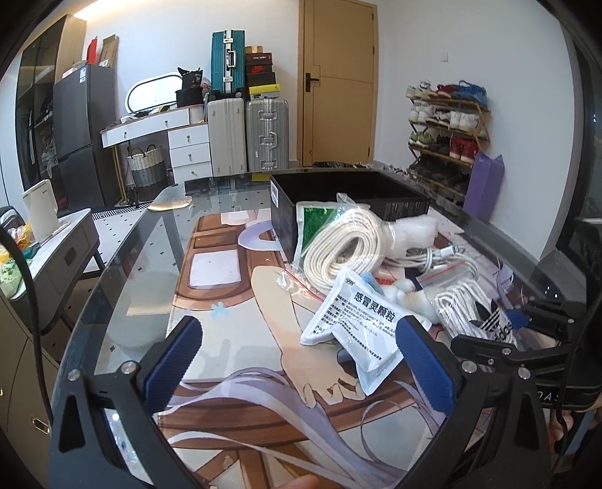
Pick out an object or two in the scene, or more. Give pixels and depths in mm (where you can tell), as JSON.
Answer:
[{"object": "black box", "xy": [353, 193]}, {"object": "bench", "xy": [124, 271], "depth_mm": 237}]

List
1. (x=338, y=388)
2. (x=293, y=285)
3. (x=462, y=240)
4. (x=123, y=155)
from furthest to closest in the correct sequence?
(x=123, y=155) > (x=462, y=240) > (x=293, y=285) > (x=338, y=388)

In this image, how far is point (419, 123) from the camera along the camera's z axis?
1.382m

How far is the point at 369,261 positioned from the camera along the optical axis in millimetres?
178

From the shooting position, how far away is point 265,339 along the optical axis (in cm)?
16.8

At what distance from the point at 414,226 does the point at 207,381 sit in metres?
0.219

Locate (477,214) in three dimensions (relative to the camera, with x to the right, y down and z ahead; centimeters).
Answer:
(113.0, -22.9, 113.3)

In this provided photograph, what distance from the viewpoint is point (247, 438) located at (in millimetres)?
101

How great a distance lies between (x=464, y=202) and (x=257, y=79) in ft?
5.868

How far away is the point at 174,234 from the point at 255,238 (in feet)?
0.454

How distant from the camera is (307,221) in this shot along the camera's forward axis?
202mm

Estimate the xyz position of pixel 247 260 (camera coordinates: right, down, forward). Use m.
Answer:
(-0.058, 0.012, 0.254)

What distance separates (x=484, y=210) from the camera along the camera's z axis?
1.129m

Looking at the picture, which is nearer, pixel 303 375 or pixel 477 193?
pixel 303 375

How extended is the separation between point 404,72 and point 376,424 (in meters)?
2.540

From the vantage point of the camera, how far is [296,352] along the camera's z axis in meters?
0.159

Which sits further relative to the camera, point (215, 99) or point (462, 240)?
point (215, 99)

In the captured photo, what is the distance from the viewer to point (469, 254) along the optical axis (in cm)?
27.1
